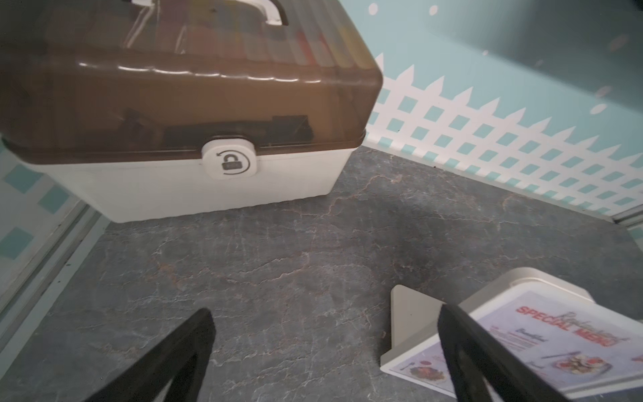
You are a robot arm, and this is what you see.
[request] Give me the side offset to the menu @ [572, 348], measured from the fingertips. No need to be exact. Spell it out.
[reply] right by twenty-one centimetres
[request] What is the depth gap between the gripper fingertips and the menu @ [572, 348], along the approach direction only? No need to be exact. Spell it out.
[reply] five centimetres
